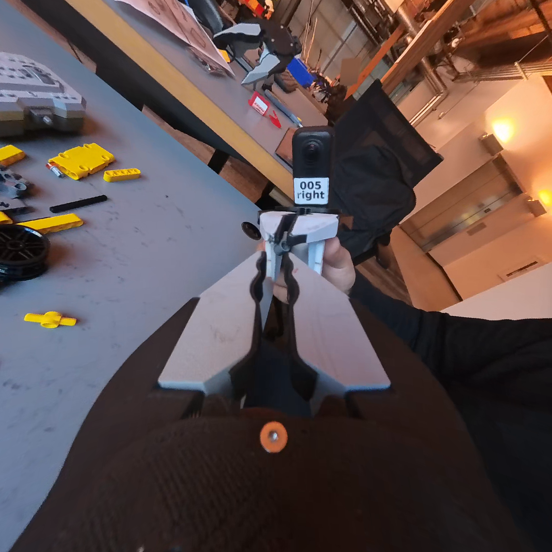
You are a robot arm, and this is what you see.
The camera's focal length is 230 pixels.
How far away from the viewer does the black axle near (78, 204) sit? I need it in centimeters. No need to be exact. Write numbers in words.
Twenty centimetres.
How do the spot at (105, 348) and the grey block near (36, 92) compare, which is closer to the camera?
The spot at (105, 348).
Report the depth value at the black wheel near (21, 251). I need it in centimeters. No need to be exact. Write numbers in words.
Fourteen centimetres.
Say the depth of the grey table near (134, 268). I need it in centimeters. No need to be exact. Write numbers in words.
Twenty centimetres.
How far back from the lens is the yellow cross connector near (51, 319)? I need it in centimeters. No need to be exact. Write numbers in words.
Fourteen centimetres.
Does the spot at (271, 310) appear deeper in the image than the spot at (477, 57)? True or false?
False.
